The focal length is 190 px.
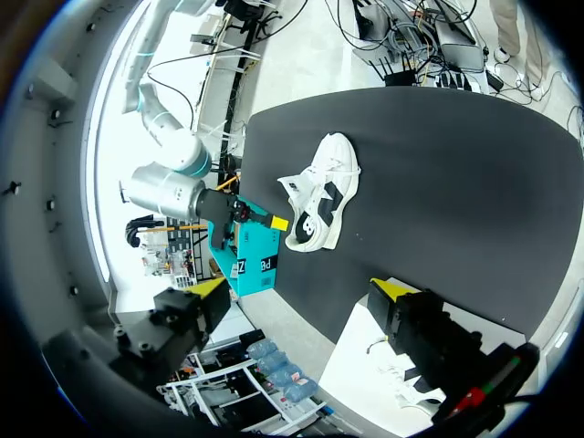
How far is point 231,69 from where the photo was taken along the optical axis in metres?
2.631

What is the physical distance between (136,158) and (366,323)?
3401 mm

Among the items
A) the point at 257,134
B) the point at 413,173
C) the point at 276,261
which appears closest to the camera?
the point at 413,173

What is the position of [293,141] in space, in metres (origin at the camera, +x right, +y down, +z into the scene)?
(-0.010, -0.231, 0.585)

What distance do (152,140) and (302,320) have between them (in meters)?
3.302

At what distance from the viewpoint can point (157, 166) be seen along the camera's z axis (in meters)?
0.335

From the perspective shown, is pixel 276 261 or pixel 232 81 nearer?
pixel 276 261

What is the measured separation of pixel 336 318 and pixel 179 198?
1.645ft

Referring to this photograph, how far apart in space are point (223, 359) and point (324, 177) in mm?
3048

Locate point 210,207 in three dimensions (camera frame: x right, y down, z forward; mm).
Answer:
(-169, -13, 351)

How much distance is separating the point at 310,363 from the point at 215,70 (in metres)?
4.678

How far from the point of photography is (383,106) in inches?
13.40

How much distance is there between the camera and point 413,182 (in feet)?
1.035

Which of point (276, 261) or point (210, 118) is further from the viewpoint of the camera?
point (210, 118)

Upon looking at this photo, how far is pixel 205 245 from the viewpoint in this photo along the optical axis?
10.996 ft

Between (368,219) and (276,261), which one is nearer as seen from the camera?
(368,219)

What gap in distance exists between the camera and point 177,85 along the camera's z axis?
2147mm

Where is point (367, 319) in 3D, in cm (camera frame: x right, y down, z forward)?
(11.0, 16.5, 25.3)

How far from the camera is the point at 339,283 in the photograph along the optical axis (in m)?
0.473

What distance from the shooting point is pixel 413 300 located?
6.8 centimetres

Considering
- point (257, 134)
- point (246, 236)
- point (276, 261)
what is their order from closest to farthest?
point (246, 236)
point (276, 261)
point (257, 134)

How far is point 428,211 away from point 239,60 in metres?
3.930

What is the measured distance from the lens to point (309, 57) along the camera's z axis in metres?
1.527
